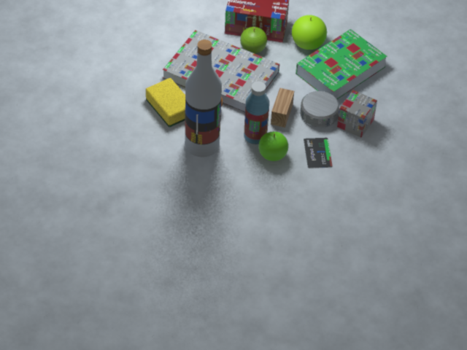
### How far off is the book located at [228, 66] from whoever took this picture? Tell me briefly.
Maybe 3.32 m.

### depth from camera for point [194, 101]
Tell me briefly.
Its depth is about 3.05 m.

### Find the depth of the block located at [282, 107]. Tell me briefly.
Close to 3.22 m.

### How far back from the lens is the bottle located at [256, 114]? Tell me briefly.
Close to 3.14 m.

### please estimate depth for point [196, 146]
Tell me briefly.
It's about 3.15 m away.

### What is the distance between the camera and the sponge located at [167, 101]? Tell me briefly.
3.23 m from the camera.

